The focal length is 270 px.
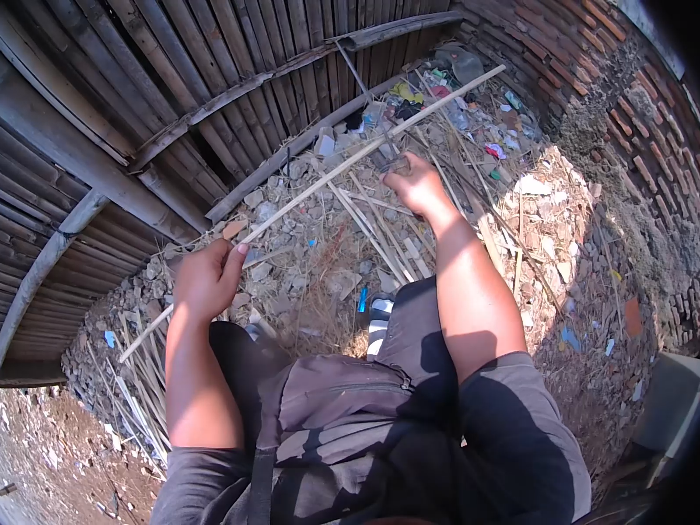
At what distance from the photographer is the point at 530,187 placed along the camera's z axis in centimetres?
85.7

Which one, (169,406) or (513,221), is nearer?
(169,406)

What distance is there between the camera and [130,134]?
367 millimetres

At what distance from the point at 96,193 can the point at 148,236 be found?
0.263 m

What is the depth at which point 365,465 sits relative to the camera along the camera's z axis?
0.768 feet

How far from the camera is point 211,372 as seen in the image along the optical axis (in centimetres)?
29.1

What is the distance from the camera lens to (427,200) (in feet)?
1.214

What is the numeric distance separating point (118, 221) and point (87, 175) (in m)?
0.204

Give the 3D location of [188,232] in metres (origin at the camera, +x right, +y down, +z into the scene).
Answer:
(-0.469, -0.087, 0.682)

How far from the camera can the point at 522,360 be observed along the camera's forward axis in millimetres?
266

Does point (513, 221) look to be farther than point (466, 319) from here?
Yes

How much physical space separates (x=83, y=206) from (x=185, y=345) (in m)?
0.445

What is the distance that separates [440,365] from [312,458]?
226mm

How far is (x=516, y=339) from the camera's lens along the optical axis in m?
0.297

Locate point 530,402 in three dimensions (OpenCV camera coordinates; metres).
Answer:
(0.200, 0.149, 0.213)

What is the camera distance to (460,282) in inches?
13.26

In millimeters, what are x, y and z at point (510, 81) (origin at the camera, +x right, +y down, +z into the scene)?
(806, -849, 898)

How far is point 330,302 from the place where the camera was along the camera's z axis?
75.1 centimetres

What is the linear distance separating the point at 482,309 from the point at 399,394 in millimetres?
161

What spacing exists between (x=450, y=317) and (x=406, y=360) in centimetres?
11.0
